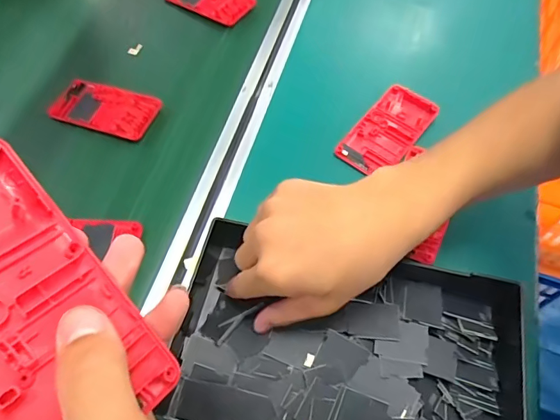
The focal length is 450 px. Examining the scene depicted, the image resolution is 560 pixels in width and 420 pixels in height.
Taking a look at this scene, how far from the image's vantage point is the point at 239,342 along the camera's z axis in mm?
353

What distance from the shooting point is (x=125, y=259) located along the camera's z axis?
0.185m

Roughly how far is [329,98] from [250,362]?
3.834 feet

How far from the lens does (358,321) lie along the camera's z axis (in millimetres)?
356

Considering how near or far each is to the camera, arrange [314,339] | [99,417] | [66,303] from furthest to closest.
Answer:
1. [314,339]
2. [66,303]
3. [99,417]

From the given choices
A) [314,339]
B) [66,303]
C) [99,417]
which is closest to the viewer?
[99,417]

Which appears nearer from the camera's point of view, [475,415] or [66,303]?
[66,303]

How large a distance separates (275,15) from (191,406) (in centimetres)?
51.4

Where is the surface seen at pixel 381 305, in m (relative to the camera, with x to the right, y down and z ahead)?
(0.083, 0.078, 0.366)

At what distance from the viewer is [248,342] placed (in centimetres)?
35.3

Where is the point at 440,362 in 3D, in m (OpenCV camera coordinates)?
(0.122, 0.116, 0.342)

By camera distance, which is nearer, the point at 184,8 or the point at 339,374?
the point at 339,374

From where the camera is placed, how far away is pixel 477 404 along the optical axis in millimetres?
338

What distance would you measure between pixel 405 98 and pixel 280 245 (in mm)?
300

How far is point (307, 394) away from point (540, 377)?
22.2cm

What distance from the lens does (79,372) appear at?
144mm

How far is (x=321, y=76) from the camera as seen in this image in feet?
4.342

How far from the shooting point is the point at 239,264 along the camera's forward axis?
35.1 cm

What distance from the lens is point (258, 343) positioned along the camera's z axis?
13.86 inches

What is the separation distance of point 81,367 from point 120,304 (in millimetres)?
36

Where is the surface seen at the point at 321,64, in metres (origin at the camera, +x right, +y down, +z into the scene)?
(0.121, -0.421, 1.298)

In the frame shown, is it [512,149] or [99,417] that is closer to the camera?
[99,417]

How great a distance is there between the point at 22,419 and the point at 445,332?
0.304 meters
